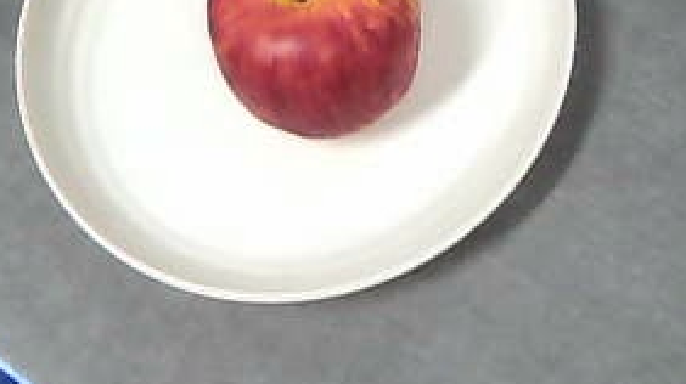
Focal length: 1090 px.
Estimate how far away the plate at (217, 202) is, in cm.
39.4
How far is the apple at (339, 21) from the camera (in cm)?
35.5
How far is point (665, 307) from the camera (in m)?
0.37
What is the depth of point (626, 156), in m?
0.38
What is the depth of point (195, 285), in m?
0.38
